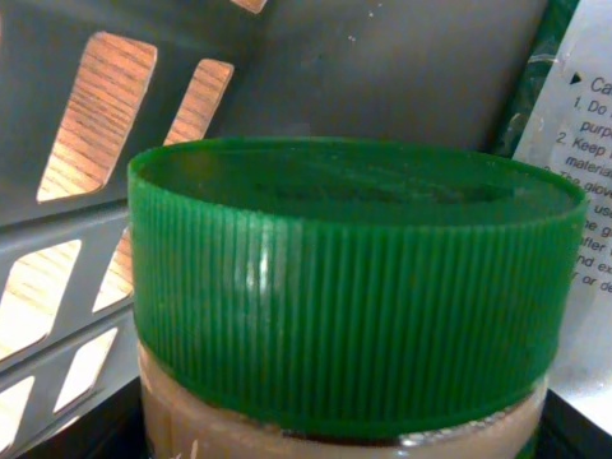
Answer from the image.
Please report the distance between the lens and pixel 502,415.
The range from the camera to pixel 502,415 is 54 millimetres.

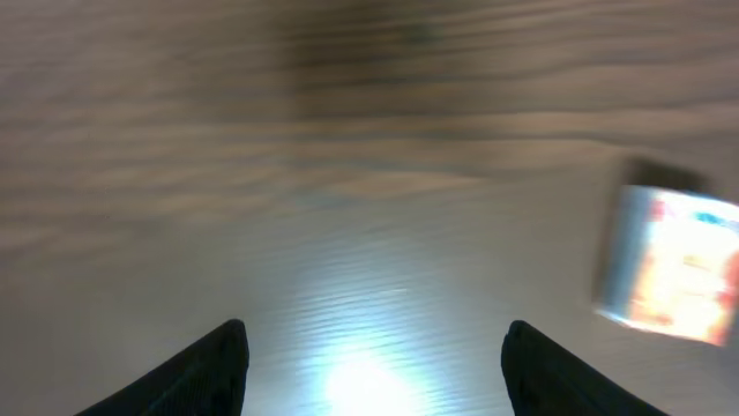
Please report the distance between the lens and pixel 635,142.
The range from the camera to pixel 635,142 is 209 millimetres.

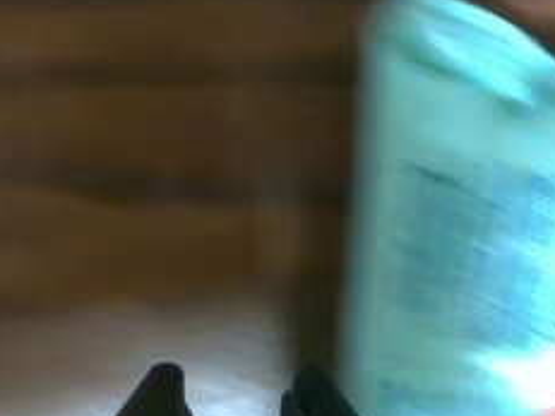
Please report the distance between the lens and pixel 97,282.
The range from the camera to pixel 97,282 is 114 millimetres.

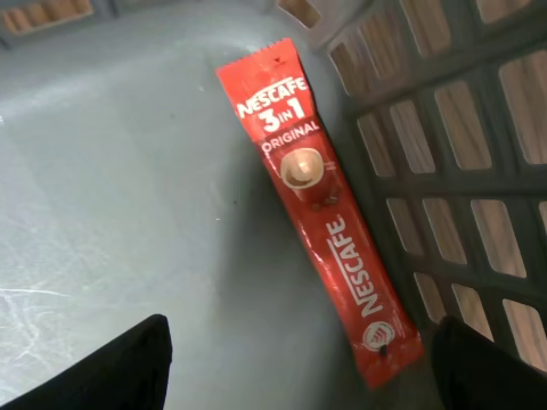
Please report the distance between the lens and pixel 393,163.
The range from the camera to pixel 393,163 is 139 millimetres.

